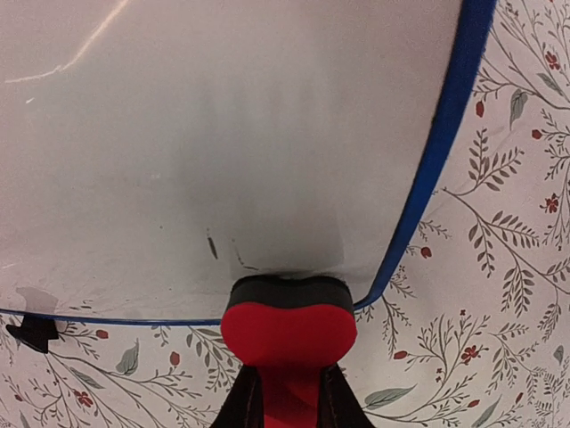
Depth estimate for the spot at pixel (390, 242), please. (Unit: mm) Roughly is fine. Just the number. 80
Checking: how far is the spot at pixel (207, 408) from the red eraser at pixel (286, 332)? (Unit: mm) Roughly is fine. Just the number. 125
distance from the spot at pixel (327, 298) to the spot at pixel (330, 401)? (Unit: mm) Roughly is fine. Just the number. 28
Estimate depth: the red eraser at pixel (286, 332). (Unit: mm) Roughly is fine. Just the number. 78
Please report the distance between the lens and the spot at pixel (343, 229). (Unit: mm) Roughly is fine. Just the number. 74
